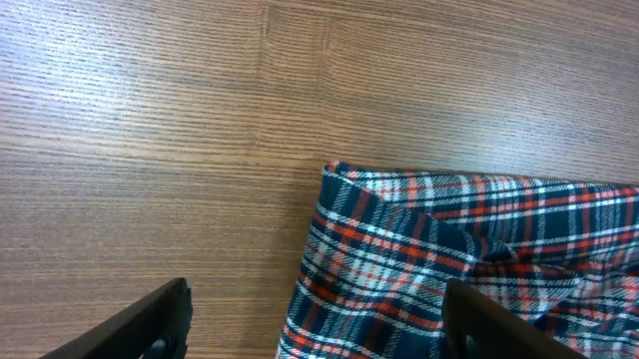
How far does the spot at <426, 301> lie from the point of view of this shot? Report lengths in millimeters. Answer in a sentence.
Along the camera's viewing axis, the spot at <426, 301> is 190 millimetres out.
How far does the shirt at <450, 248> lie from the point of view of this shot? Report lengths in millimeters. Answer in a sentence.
Along the camera's viewing axis, the shirt at <450, 248> is 191 millimetres out.
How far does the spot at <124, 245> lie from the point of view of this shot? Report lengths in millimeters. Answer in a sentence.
Along the camera's viewing axis, the spot at <124, 245> is 193 millimetres out.
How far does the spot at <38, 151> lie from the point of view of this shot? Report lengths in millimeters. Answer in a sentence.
Along the camera's viewing axis, the spot at <38, 151> is 176 millimetres out.
